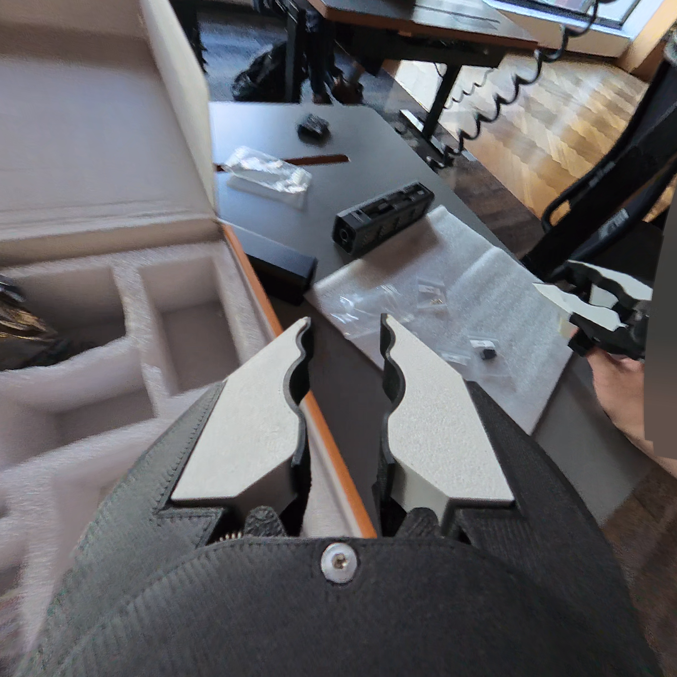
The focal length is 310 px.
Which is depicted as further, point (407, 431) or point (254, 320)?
point (254, 320)

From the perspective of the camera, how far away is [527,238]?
5.975 feet

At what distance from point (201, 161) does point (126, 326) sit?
0.507 feet

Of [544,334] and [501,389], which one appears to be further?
[544,334]

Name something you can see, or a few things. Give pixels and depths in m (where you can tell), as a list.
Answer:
- dark table [380, 145]: 0.576 m
- crumpled clear bag [268, 169]
- open case [259, 281]
- white foam sheet [500, 289]: 0.432 m
- black slotted box [383, 217]: 0.403 m

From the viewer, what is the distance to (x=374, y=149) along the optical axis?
1.853ft

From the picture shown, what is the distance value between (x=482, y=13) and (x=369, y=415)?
7.185 feet

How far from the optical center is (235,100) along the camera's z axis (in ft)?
5.63

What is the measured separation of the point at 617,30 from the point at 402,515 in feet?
26.19

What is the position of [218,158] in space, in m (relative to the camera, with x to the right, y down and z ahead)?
(-0.168, -0.254, 0.454)

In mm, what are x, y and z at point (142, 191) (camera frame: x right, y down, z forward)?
(-161, -120, 266)

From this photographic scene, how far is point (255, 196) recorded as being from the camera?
1.406 feet

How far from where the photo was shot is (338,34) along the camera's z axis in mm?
1244

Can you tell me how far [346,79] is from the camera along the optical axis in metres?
1.84

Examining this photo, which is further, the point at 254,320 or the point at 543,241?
the point at 543,241

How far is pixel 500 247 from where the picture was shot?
0.49m

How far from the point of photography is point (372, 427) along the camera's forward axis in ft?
0.95

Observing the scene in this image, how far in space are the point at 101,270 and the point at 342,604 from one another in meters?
0.27
